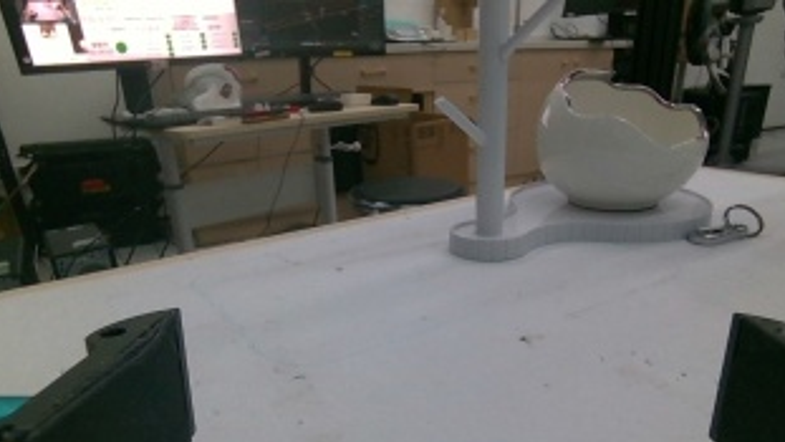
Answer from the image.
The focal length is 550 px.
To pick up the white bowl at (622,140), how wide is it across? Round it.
12 centimeters

